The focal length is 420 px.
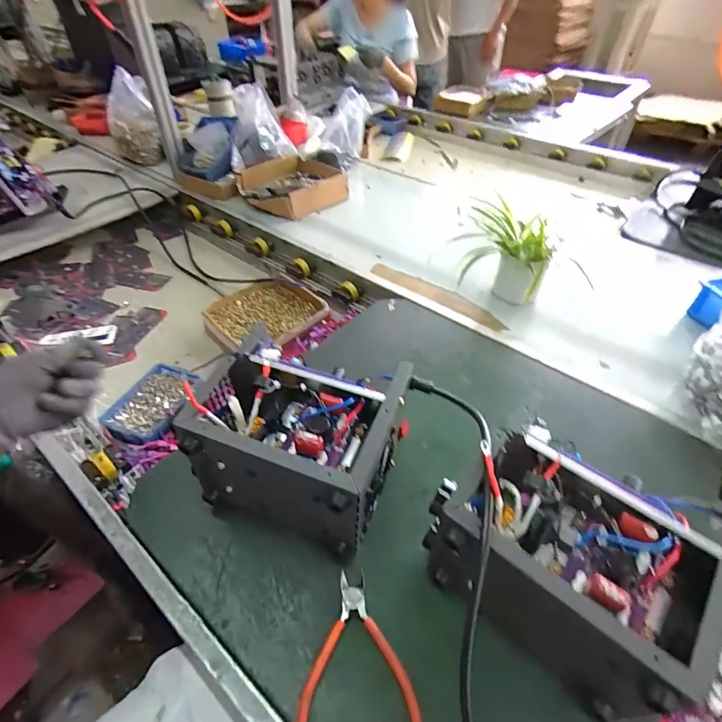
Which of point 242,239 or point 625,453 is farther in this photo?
point 242,239

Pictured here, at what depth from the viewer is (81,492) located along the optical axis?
54.4 cm

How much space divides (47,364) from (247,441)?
21.9 centimetres

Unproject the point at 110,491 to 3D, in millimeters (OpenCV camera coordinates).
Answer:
(-357, 186, 597)

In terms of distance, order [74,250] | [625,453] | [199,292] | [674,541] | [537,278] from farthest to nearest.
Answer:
[74,250]
[199,292]
[537,278]
[625,453]
[674,541]

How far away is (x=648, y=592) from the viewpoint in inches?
13.58

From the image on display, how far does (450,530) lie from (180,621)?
0.310 meters

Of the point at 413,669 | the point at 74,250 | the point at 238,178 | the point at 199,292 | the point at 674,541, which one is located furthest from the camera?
the point at 238,178

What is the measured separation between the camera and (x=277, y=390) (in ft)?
1.567

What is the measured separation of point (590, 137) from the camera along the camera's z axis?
1684 mm

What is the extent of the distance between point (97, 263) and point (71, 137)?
987 mm

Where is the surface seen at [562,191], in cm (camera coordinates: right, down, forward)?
(68.5, -57.9, 142.5)

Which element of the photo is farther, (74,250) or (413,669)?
(74,250)

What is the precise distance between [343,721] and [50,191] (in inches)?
53.30

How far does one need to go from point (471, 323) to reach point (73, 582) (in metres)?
0.928

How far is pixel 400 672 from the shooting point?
1.330 feet

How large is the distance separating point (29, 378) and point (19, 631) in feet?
2.227

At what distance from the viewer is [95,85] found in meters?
1.725

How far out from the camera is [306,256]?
3.299ft

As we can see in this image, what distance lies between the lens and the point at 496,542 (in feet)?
1.154

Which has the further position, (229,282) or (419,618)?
(229,282)

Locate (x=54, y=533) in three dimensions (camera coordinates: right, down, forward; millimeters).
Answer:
(-555, 313, 759)

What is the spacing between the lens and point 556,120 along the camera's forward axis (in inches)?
66.99
